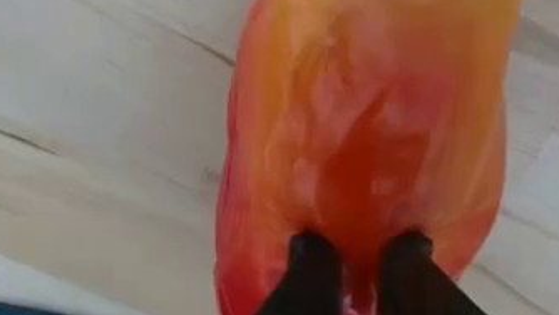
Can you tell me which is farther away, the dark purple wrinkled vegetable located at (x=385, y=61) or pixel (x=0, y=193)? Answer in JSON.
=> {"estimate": null}
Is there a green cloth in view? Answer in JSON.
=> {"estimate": false}
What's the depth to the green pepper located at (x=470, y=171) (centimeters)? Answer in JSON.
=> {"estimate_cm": null}
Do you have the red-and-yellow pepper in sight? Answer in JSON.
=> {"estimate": true}
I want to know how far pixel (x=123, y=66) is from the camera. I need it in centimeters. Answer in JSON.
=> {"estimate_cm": 15.1}
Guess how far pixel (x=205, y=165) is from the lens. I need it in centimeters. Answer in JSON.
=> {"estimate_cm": 15.8}
